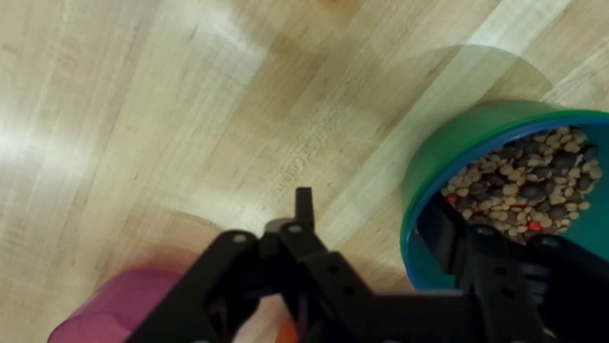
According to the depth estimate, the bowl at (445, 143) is 17.8 centimetres from the camera.
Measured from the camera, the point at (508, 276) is 9.3 centimetres away.
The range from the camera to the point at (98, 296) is 23.2 centimetres.
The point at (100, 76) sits 18.2 centimetres from the camera.
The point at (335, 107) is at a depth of 19.1 centimetres.
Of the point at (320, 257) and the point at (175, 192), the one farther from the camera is the point at (175, 192).
